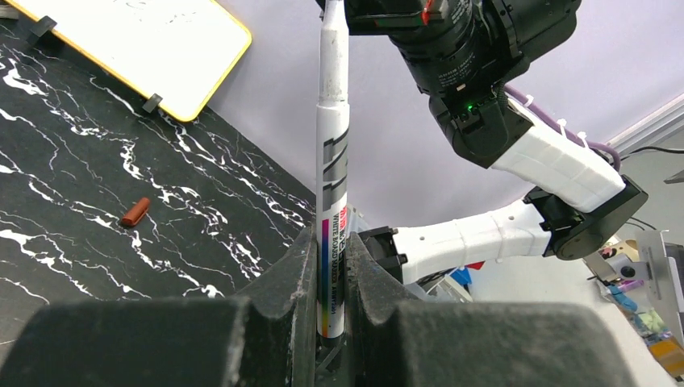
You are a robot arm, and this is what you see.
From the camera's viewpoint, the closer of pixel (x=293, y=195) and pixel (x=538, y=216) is pixel (x=538, y=216).
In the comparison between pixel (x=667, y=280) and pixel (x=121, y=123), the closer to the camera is pixel (x=121, y=123).
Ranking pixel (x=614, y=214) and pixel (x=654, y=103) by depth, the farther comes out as pixel (x=654, y=103).
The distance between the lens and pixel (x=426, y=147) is 68 cm.
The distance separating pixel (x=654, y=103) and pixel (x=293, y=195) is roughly 64 cm.
